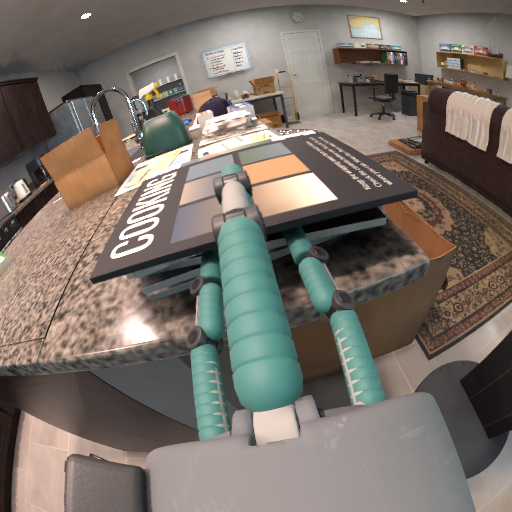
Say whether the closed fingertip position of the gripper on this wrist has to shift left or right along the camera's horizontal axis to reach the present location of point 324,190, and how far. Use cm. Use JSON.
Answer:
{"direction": "right", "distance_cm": 6.0}

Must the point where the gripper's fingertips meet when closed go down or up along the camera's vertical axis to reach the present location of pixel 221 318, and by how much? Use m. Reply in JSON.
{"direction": "down", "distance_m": 0.056}

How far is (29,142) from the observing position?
1.767 meters

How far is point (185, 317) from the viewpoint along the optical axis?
0.209 metres

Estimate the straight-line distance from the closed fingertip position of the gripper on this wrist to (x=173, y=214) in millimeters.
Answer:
77

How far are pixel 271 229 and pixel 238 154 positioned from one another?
7.12 inches

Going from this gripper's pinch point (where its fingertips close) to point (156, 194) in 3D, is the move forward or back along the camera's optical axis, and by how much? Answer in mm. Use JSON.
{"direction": "forward", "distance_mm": 86}

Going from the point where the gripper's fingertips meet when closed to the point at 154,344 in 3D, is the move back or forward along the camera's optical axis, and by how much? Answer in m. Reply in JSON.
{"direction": "forward", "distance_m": 0.020}

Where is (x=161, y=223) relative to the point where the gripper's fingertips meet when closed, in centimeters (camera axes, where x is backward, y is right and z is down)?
(-2.7, -7.6, -0.9)

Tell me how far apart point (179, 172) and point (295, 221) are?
0.682ft

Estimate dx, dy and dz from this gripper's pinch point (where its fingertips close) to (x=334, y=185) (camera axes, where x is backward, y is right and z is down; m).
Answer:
(-0.012, 0.069, -0.038)

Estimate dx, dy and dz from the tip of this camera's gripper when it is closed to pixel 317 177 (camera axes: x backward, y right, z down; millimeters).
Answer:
(-28, 60, -49)

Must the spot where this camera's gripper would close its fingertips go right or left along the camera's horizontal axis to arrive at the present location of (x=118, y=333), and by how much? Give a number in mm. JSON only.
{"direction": "left", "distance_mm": 129}

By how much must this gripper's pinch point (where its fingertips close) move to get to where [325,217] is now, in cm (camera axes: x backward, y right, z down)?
(1.1, 5.4, -0.7)

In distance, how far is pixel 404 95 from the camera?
3879 millimetres

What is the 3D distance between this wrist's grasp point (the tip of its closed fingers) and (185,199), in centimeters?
8.9

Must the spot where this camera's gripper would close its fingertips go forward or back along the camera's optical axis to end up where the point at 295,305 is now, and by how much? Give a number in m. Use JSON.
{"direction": "forward", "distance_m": 0.021}

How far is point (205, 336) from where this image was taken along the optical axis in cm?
13.2

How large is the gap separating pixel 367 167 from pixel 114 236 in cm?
24.6

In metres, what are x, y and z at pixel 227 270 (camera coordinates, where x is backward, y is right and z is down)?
(-0.069, -0.008, 0.004)
